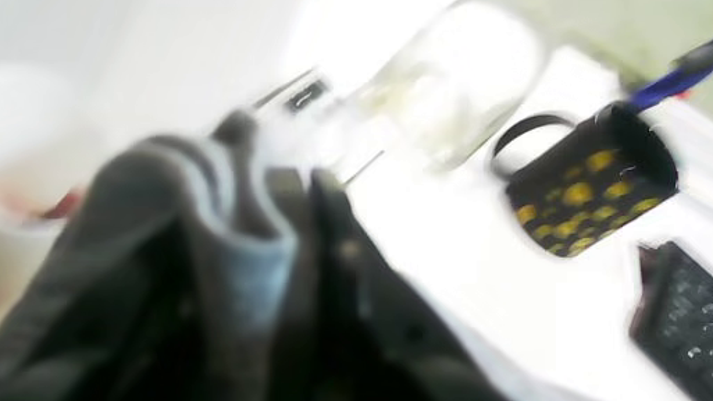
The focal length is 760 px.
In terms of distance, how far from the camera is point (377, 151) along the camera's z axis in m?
0.549

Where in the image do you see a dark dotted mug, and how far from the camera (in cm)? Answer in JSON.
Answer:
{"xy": [585, 187], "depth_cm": 55.9}

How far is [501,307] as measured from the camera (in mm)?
529

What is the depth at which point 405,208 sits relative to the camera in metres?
0.538

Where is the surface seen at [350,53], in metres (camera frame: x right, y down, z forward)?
(-0.007, -0.112, 0.599)

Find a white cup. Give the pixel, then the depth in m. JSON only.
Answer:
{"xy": [2, 153], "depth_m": 0.347}

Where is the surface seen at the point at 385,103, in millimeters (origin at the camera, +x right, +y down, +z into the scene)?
(19, -70, 575)

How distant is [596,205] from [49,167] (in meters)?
0.380

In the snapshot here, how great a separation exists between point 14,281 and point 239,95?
221mm

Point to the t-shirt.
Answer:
[224, 237]

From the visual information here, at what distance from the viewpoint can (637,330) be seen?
0.581 metres

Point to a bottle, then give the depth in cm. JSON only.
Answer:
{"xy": [467, 68], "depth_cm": 56.3}

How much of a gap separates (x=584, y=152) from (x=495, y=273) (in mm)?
104

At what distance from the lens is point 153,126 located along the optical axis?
466 millimetres

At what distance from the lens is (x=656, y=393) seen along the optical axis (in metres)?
0.558

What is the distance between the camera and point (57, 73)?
0.454 m

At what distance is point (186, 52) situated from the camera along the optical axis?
0.515 m
